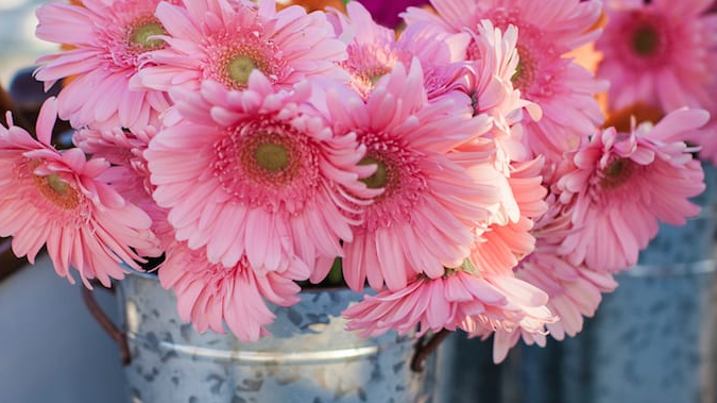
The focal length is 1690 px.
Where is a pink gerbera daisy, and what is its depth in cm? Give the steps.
Position in the image: (419, 183)
Endpoints: (398, 287), (416, 63)
Span in the image = √((416 - 398)² + (287 - 63)²) = 225 px
Actual span ≈ 10.2 cm
Depth = focal length × actual span / span in the image = 1690 × 10.2 / 225 = 76.6 cm
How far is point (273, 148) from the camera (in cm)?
75.1
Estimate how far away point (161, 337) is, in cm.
90.7
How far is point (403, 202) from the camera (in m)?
0.775
